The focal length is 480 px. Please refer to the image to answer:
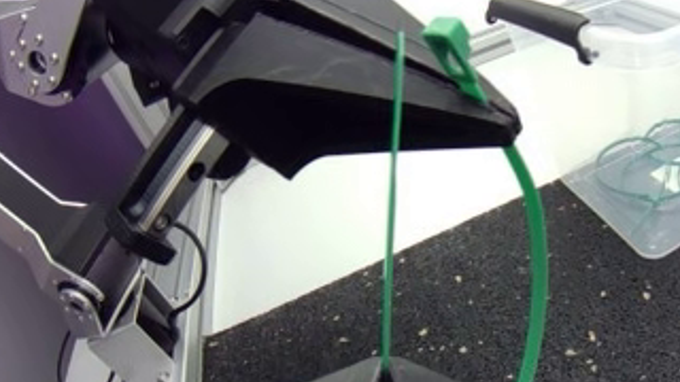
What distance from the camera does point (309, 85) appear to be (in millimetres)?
116

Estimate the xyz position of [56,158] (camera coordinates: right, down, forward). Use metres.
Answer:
(-0.745, -0.103, 1.112)

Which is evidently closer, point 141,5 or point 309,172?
point 141,5

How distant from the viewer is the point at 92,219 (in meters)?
0.338

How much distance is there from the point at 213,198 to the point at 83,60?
44.6 cm

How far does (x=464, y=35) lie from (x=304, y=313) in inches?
13.51

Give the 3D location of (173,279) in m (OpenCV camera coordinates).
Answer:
(-0.180, 0.091, 0.492)

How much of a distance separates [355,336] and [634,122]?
249 mm

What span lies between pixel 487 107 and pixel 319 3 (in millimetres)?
55

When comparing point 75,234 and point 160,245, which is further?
point 75,234

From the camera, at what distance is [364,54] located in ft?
0.374

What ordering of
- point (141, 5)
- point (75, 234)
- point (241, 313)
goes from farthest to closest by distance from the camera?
point (241, 313)
point (75, 234)
point (141, 5)

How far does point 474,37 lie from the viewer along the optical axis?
0.710m

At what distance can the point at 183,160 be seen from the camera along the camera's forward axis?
15.0cm

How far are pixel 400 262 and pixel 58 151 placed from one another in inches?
42.06

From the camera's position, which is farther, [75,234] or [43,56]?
[75,234]

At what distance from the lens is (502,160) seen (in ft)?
1.576

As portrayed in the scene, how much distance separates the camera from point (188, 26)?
140 mm

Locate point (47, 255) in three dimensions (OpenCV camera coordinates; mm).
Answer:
(-217, 42, 309)

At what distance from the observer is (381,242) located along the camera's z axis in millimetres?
455

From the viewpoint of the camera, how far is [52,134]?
42.60 inches

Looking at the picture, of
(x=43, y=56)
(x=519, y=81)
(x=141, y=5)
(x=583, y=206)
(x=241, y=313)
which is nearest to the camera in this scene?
(x=141, y=5)

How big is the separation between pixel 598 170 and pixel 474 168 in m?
0.161
